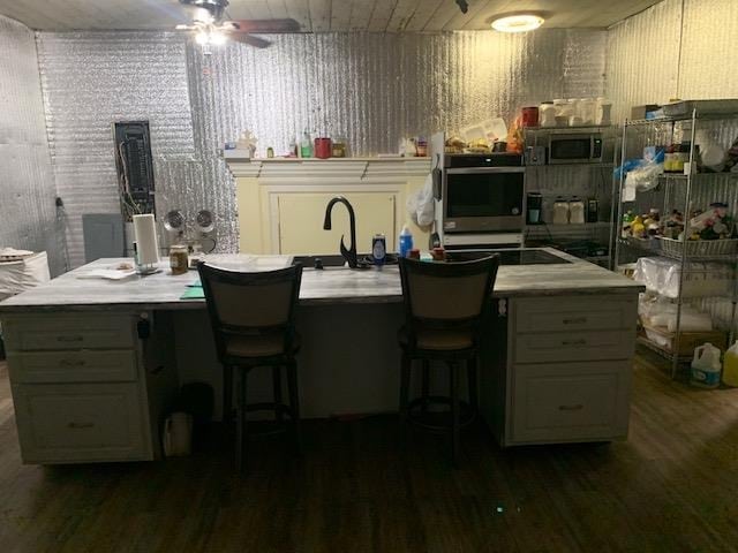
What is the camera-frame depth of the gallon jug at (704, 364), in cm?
346.3
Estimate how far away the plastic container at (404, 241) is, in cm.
298.0
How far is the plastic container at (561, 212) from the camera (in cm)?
471.9
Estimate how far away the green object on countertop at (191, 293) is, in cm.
250.3
